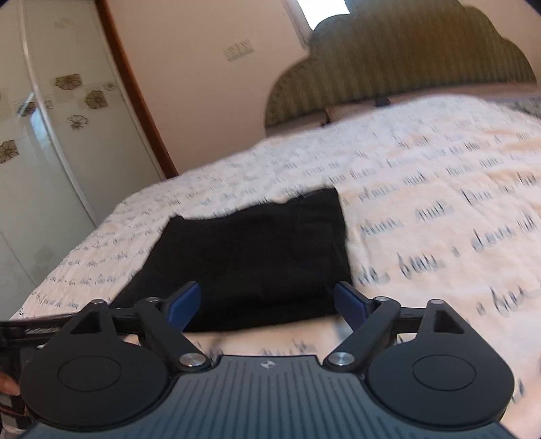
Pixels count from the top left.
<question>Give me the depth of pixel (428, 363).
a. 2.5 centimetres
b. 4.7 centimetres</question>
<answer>b</answer>
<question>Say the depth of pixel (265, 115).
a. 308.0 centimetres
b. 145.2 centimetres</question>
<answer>b</answer>
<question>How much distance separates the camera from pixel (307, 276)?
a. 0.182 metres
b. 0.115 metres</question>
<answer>a</answer>
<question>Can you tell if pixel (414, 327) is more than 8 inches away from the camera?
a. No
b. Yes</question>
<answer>a</answer>
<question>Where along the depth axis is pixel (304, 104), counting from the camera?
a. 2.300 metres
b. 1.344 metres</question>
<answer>b</answer>
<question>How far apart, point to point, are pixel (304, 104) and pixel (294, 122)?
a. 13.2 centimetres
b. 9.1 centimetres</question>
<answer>a</answer>
